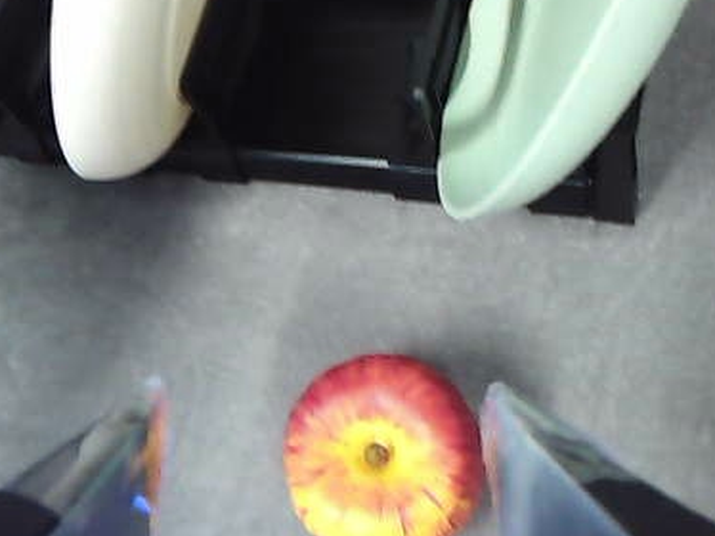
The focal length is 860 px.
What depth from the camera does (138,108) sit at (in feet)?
1.02

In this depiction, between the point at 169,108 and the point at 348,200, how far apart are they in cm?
9.4

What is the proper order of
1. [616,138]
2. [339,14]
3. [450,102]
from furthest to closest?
[339,14]
[450,102]
[616,138]

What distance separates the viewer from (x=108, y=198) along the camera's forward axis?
43.6 centimetres

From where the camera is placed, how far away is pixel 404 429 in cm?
29.1

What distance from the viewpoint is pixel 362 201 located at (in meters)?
0.39

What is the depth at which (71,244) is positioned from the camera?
432 millimetres

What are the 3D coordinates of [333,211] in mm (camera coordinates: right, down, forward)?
(-11, -26, 394)

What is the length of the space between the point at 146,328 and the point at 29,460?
3.10 inches

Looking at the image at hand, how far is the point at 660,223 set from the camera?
13.65 inches

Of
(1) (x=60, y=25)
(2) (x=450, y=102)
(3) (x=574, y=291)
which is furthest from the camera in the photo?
(2) (x=450, y=102)

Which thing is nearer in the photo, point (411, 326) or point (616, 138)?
point (616, 138)

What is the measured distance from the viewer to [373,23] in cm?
42.2

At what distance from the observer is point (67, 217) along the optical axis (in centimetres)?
43.9

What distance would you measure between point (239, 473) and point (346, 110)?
0.17 metres

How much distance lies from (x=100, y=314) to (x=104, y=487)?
0.32 meters

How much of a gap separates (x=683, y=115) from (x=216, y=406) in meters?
0.23

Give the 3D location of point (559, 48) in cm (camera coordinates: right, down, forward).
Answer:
(7.7, -8.4, 33.2)

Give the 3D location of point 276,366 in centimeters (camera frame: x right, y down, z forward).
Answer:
(-3.5, 4.3, 37.5)

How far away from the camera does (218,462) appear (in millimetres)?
367

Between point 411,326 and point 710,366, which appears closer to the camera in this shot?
point 710,366

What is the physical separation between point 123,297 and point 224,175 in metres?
0.08
